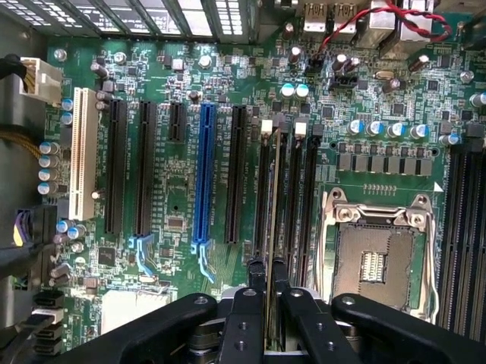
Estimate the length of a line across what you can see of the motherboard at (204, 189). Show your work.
Actual size ≈ 27.1 cm
Endpoints: (43, 194), (447, 182)
Size in pixels = √((447 - 43)² + (194 - 182)²) = 404 px
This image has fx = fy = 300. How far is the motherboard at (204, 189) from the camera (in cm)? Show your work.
Distance from the camera = focal length × actual size / size in pixels = 300 × 27.1 / 404 = 20.1 cm
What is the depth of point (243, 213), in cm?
20.4
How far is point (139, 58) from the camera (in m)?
0.202
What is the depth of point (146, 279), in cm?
20.6
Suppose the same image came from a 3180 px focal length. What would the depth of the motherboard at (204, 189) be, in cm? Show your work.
Distance from the camera = focal length × actual size / size in pixels = 3180 × 27.1 / 404 = 213.3 cm
